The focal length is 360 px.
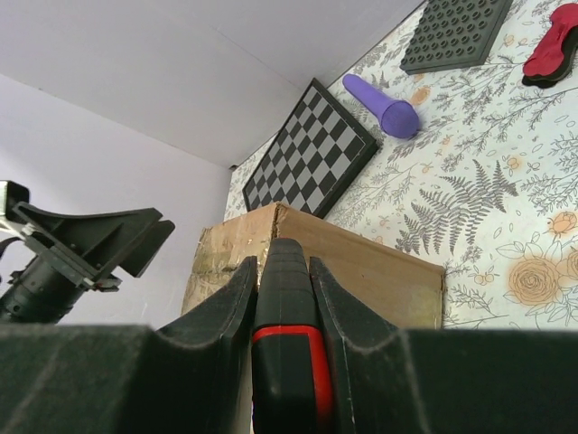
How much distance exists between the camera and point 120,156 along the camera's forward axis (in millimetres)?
919

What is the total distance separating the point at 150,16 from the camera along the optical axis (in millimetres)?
665

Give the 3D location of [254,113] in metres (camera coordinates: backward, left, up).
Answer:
(-0.874, 0.087, 0.265)

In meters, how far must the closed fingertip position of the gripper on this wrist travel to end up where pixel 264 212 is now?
0.144

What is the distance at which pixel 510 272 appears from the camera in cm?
32.7

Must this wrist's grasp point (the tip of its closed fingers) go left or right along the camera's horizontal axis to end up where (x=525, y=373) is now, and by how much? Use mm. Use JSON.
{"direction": "right", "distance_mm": 22}

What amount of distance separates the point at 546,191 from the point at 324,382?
1.134 ft

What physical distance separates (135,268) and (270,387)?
0.390m

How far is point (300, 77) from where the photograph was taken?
0.762 meters

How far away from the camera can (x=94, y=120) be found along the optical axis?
35.72 inches

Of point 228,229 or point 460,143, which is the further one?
point 460,143

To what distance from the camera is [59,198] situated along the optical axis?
802mm

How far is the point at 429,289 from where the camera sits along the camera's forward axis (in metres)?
0.357

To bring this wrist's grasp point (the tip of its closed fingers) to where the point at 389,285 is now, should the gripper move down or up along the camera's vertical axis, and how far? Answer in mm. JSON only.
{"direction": "down", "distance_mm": 40}

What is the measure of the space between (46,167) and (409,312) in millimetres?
846

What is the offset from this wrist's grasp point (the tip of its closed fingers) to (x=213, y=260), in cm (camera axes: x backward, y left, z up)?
(-20.0, 7.3, -2.0)

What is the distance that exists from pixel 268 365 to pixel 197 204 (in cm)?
97.1

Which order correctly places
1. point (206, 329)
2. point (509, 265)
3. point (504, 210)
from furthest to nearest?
point (504, 210) → point (509, 265) → point (206, 329)

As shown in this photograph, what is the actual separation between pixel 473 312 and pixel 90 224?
0.372m

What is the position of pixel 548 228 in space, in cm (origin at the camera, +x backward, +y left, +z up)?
(-31.2, -23.0, -0.7)

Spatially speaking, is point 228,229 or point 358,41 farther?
point 358,41

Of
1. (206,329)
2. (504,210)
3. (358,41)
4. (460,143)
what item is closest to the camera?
(206,329)

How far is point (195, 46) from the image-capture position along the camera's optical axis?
0.715m

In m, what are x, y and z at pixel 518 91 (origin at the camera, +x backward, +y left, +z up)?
(-0.378, -0.247, 0.139)

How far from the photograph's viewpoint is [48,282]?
331 mm

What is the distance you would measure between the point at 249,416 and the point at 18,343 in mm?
88
